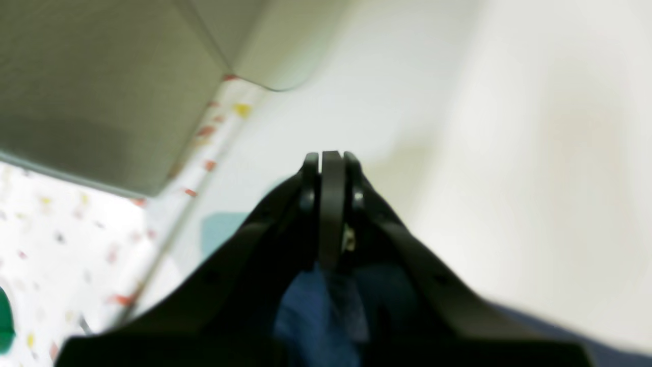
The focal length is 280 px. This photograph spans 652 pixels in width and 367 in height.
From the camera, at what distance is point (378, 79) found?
186 mm

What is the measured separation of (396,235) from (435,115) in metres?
0.127

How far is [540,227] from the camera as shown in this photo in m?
0.154

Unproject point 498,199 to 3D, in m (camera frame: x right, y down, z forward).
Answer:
(0.098, 0.008, 0.161)

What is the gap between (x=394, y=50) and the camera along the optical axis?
0.625ft

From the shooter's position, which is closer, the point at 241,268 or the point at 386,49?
the point at 241,268

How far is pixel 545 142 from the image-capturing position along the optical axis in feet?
0.551

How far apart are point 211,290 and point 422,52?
19.5cm

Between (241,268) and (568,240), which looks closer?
(241,268)

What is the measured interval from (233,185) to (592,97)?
23.3cm

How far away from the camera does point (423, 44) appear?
19.1 centimetres

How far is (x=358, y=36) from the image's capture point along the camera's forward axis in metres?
0.192

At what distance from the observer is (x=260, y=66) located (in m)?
0.189

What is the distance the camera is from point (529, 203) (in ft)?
0.522

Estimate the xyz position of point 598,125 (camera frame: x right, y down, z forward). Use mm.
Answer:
(164, -37, 167)

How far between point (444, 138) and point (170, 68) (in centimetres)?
16.1

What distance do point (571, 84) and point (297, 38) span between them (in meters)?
0.182

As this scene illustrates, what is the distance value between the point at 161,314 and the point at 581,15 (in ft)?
0.893

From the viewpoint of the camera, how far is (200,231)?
0.171 metres

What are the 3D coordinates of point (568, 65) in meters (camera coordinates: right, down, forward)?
(0.154, -0.079, 0.177)

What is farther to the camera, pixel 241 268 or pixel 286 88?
pixel 286 88
